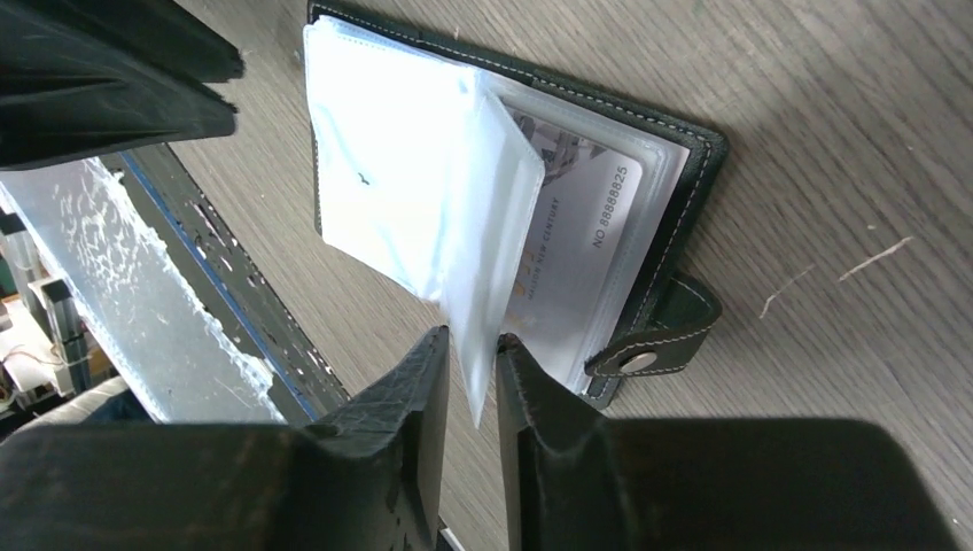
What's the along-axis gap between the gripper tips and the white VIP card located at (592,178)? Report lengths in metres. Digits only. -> 0.025
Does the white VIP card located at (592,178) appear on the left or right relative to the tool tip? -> right
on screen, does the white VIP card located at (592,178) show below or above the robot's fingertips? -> above
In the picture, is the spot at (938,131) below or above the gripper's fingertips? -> above
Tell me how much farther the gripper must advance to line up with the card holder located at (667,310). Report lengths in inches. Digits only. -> 0.3
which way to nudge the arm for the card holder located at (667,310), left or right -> right
